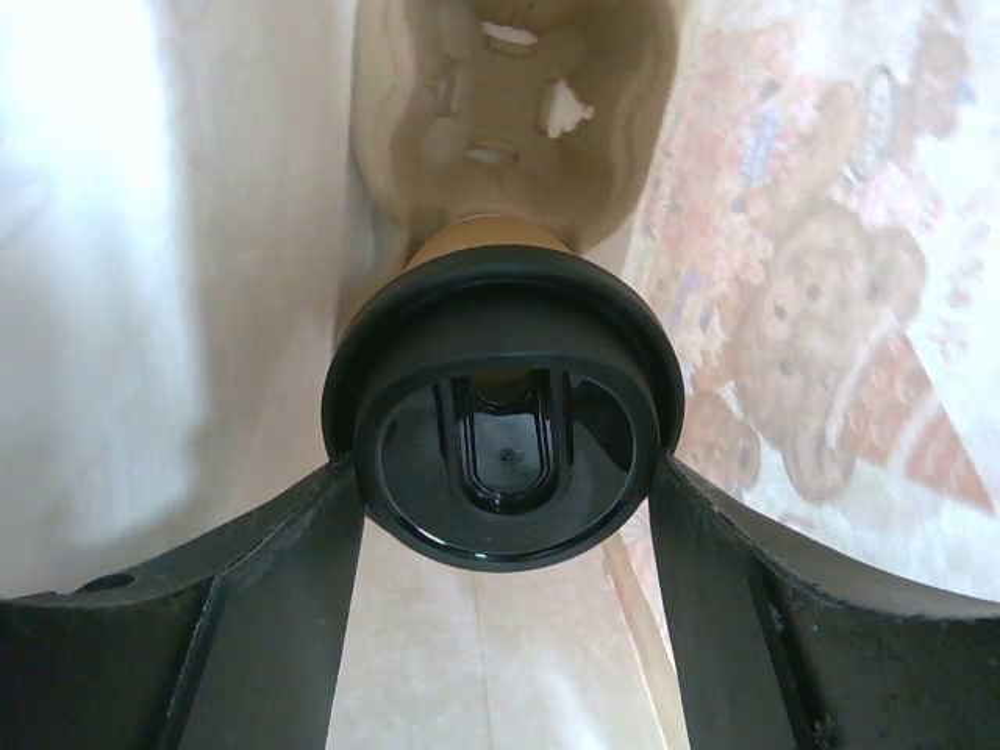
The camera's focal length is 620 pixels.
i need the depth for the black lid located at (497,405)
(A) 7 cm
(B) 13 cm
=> (B) 13 cm
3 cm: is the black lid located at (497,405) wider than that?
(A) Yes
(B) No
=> (A) Yes
